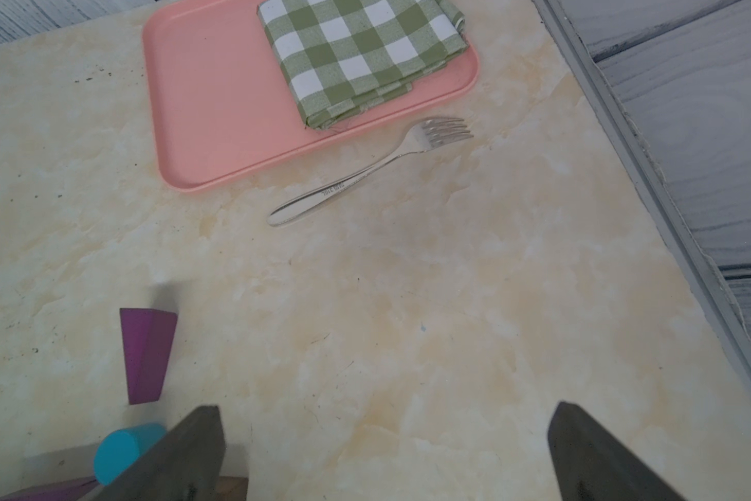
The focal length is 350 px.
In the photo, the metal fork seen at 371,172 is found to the left of the gripper.
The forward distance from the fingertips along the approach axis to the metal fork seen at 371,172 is 222 mm.
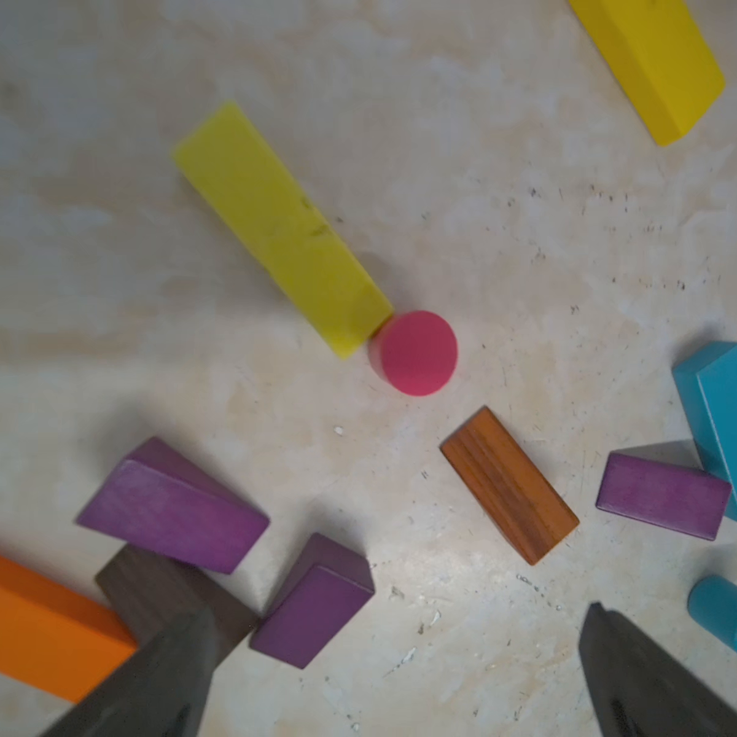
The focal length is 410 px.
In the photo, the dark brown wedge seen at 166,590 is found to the left of the gripper.
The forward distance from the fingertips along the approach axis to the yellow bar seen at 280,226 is 92 mm.
